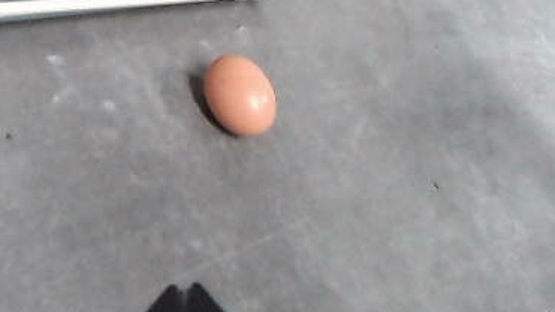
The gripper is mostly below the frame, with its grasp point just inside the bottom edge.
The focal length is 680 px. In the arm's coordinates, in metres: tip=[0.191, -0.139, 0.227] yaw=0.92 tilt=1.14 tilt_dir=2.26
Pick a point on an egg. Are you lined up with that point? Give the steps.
Egg: at (238, 94)
Where the gripper would land if lowered straight down: below the picture
Error right in the picture ≈ 0.120 m
Error up in the picture ≈ 0.261 m
Picture right, in the arm's axes = (cos(yaw), sin(yaw)) = (cos(0.92), sin(0.92)) = (0.606, 0.796)
Picture up, in the arm's axes = (-sin(yaw), cos(yaw)) = (-0.796, 0.606)
Move = error right × picture right + error up × picture up = 0.120 × (0.606, 0.796) + 0.261 × (-0.796, 0.606) = (-0.135, 0.254) m
Goal = tip + move = (0.191, -0.139) + (-0.135, 0.254) = (0.056, 0.115) m
Length of the move = √((-0.135)² + 0.254²) = 0.288 m
Lined up (within 0.02 m)? 0.288 ≥ 0.02, so no
